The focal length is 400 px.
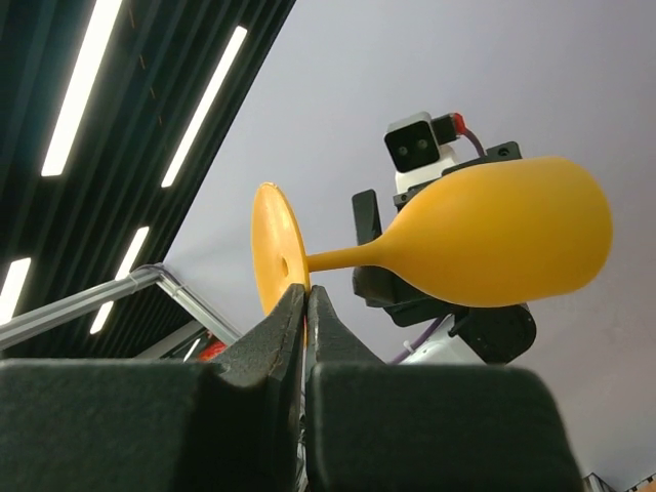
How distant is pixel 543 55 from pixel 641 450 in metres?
0.670

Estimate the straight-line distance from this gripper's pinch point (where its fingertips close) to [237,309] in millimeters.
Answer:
790

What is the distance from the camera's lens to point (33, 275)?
8.045 ft

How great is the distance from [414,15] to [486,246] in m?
0.601

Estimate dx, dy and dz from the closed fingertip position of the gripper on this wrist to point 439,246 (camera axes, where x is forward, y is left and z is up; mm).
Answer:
(20, -55, 18)

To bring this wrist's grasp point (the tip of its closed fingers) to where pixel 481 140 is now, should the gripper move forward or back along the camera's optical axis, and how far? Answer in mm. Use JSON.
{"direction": "forward", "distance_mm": 496}

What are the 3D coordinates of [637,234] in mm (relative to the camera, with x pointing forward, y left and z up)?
(600, -475, 14)

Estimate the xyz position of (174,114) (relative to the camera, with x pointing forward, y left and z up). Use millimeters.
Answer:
(2591, 982, 844)

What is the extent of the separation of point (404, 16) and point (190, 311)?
2.445ft

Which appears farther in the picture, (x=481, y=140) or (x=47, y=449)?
(x=481, y=140)

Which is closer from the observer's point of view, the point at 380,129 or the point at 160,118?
the point at 380,129

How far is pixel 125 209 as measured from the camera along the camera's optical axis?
9.223 ft

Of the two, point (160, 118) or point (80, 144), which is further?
point (160, 118)

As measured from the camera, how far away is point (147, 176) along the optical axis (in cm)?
278.5

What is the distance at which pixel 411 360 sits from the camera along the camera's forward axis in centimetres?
42.2

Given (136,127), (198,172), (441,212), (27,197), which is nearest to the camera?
(441,212)

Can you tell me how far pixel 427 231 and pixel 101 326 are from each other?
14.031 feet

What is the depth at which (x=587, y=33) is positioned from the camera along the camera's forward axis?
22.20 inches

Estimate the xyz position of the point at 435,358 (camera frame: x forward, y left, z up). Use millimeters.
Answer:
(401, -111, -116)

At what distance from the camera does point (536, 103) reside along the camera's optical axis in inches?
23.84

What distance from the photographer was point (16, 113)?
1.699m

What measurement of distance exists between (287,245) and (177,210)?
138.83 inches

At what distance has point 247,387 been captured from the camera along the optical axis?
0.041 metres

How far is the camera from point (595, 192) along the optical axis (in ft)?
0.527

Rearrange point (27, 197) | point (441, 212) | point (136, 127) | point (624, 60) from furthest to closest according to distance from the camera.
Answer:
point (136, 127)
point (27, 197)
point (624, 60)
point (441, 212)

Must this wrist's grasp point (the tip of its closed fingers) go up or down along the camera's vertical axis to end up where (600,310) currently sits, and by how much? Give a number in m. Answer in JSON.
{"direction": "down", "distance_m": 0.089}

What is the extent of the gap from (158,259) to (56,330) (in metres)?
0.980
